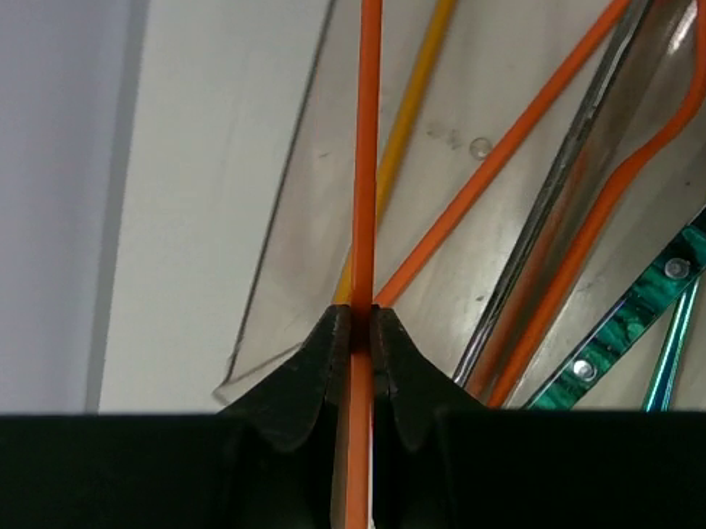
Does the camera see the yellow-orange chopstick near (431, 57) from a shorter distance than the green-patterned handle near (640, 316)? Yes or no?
No
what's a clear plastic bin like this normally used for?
storing or holding small items
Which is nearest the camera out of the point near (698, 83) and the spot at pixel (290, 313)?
The closer one is the point near (698, 83).
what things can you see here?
orange sticks, a yellow stick, a green-patterned handle, a clear bin and black gripper fingers
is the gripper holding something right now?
yes, it has a thin stick-like thing between its fingers.
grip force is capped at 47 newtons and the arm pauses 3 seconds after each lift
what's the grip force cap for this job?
47 newtons
